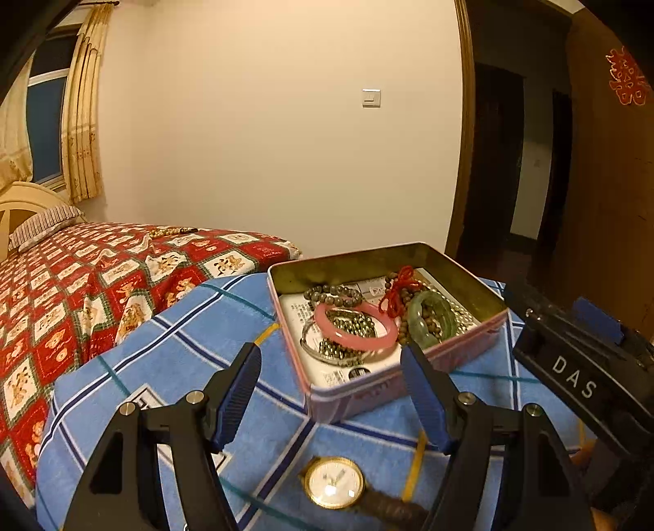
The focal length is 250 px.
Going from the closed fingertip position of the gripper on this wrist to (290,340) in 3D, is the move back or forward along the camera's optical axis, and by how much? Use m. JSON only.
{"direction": "forward", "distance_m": 0.035}

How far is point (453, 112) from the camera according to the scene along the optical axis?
0.868 meters

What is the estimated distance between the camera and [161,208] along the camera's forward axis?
1.633 meters

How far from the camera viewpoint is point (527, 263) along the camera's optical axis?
210.3 cm

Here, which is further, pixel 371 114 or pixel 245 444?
pixel 371 114

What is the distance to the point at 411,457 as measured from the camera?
0.129m

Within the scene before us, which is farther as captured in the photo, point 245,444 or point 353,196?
point 353,196

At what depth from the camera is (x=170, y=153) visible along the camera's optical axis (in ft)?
4.499

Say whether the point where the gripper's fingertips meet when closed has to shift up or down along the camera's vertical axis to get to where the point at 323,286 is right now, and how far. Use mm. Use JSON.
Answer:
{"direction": "up", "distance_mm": 30}

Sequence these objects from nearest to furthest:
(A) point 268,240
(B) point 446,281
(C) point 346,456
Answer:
(C) point 346,456 → (B) point 446,281 → (A) point 268,240

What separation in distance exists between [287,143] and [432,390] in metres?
1.364

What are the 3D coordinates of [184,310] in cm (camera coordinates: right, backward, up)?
(-15.4, -23.5, -3.1)

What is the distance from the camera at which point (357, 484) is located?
108 millimetres

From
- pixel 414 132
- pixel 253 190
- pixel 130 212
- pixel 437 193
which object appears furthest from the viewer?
pixel 130 212

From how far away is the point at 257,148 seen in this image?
1.225 meters

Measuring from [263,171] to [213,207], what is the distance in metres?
0.465

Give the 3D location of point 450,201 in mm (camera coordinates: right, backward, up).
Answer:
(593, -1088, 393)

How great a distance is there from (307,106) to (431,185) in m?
0.738

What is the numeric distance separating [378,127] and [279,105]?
537mm

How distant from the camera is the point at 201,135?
1.256 meters

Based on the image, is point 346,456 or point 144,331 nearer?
point 346,456

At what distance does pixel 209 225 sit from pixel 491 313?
172.8 centimetres

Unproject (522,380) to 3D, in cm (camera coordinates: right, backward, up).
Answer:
(17.6, -16.7, -9.1)

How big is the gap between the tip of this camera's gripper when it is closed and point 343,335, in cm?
6.8

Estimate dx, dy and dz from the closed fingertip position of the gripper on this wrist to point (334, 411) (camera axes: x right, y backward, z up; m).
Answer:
(0.004, -0.018, -0.049)

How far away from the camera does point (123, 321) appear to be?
223 mm

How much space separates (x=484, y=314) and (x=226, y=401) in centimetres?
25.0
